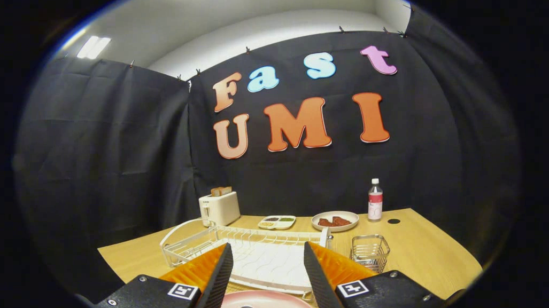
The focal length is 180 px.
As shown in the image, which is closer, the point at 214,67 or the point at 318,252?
the point at 318,252

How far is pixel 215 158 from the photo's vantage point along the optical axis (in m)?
1.107

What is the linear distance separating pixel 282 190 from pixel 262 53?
1067 mm

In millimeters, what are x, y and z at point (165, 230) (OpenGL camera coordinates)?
(-490, -384, -603)

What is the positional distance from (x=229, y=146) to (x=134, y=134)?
0.651m

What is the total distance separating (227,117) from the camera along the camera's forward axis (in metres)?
1.099

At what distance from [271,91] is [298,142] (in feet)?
1.293

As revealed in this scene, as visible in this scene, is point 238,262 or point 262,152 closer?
point 238,262

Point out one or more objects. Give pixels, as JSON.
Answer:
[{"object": "worktop", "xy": [426, 252]}]

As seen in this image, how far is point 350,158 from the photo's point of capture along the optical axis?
78.6 centimetres

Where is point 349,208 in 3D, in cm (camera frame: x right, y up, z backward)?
(36.8, -29.3, -75.8)

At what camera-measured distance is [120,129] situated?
29.58 inches

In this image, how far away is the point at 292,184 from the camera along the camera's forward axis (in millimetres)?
888

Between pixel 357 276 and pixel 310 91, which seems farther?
pixel 310 91

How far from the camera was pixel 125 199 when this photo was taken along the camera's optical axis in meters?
0.716

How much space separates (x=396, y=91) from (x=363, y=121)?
0.316 metres

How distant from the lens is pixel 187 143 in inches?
46.62

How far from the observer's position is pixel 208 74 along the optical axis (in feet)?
4.053
